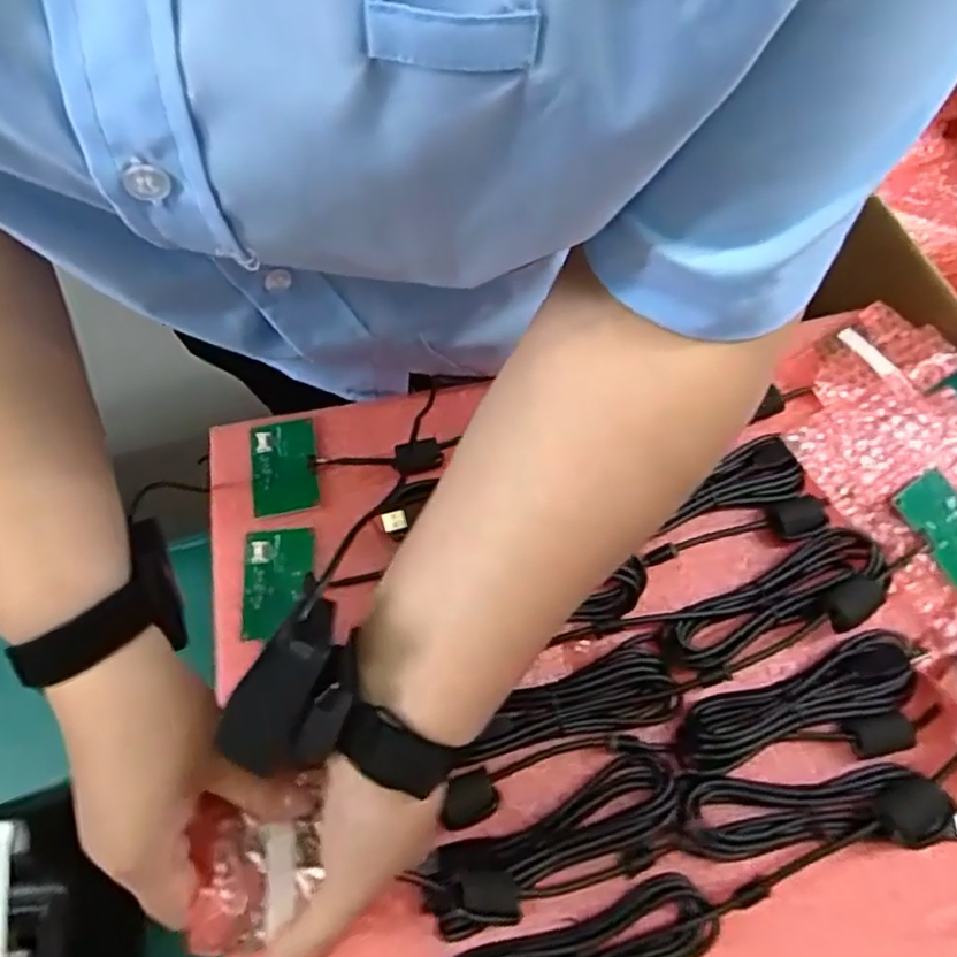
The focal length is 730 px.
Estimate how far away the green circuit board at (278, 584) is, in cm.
46.9
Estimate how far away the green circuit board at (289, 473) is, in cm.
50.6
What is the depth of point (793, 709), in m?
0.41
